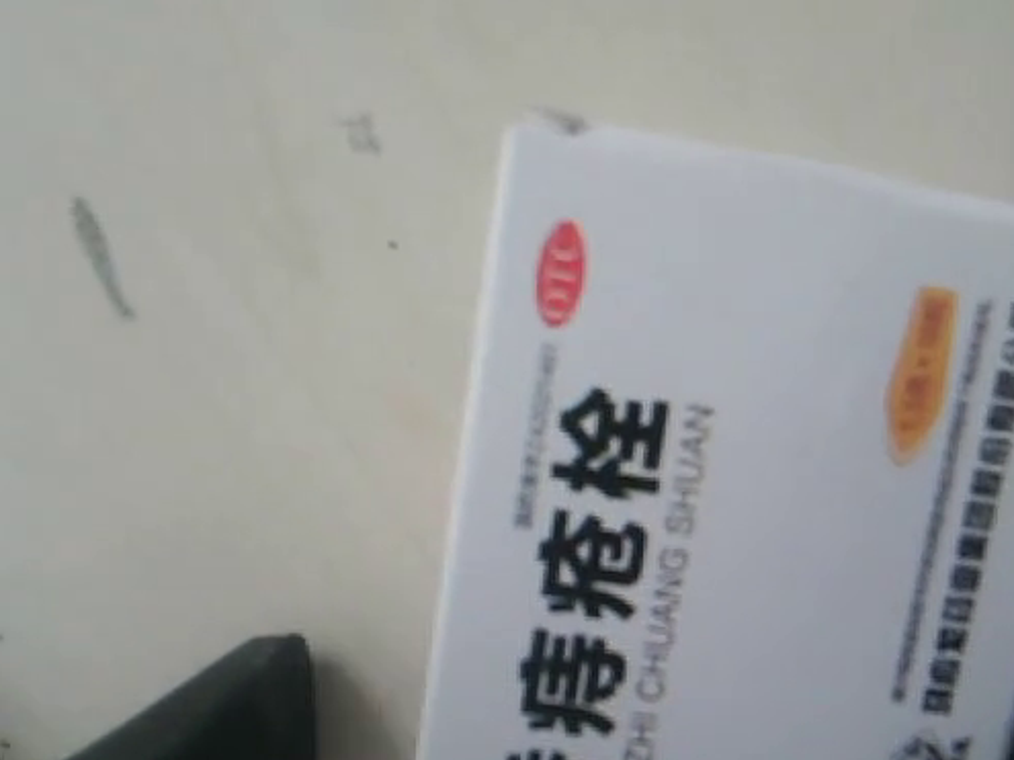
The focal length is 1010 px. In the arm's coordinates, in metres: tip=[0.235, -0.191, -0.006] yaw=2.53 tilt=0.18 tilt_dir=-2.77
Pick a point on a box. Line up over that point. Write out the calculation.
Box: pixel (783, 394)
Where the gripper would land: (659, 715)
Gap right in the picture ≈ 0.008 m
Gap up in the picture ≈ 0.042 m
Picture right, in the arm's axes = (cos(yaw), sin(yaw)) = (cos(2.53), sin(2.53)) = (-0.819, 0.574)
Picture up, in the arm's axes = (-sin(yaw), cos(yaw)) = (-0.574, -0.819)
Move = gap right × picture right + gap up × picture up = 0.008 × (-0.819, 0.574) + 0.042 × (-0.574, -0.819) = (-0.031, -0.030) m
New position = tip + move = (0.235, -0.191) + (-0.031, -0.030) = (0.204, -0.221) m
Distance to move = √((-0.031)² + (-0.030)²) = 0.043 m
Already lined up (within 0.02 m)? 0.043 ≥ 0.02, so no
